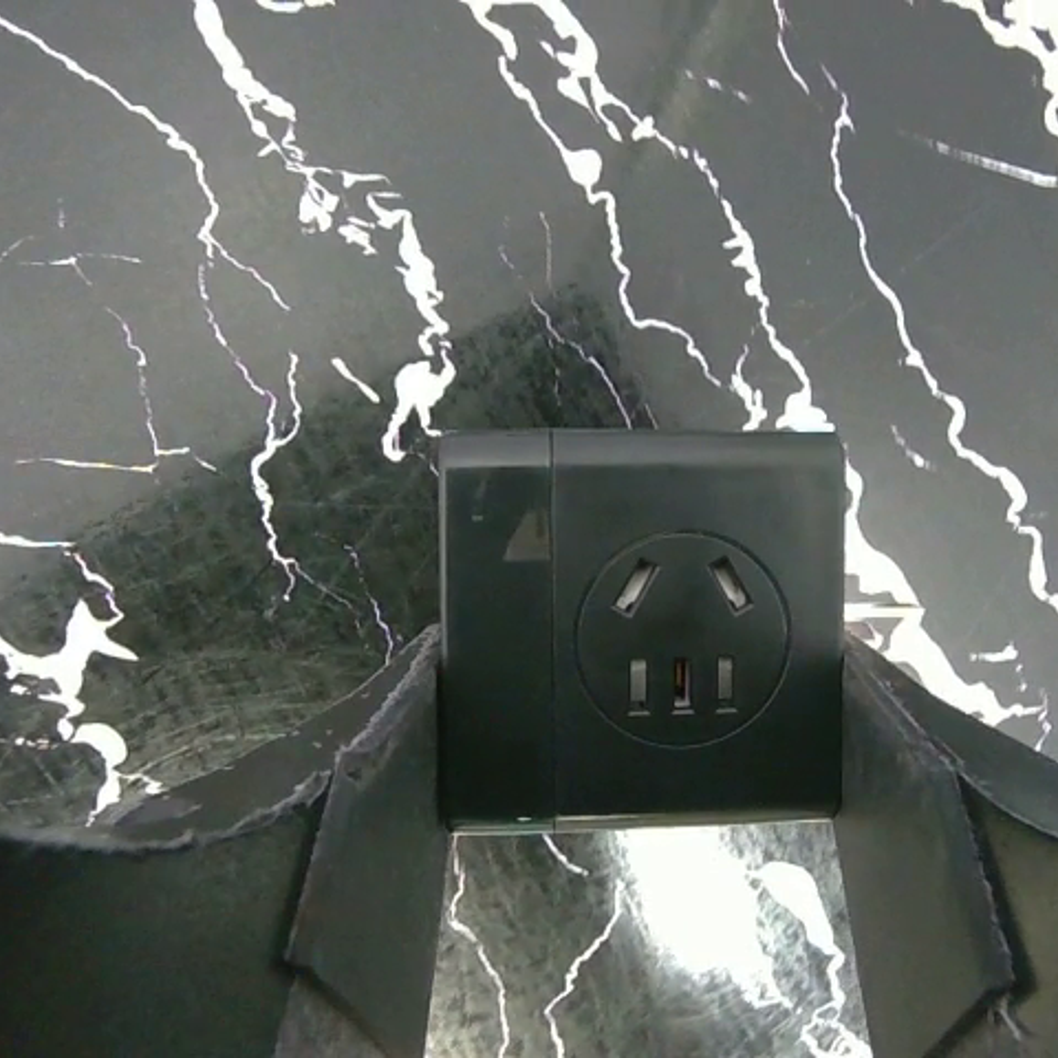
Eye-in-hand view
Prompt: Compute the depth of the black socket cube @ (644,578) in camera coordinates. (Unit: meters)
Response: Close to 0.124 m.

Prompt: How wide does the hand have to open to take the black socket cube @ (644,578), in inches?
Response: Looks like 2.3 in.

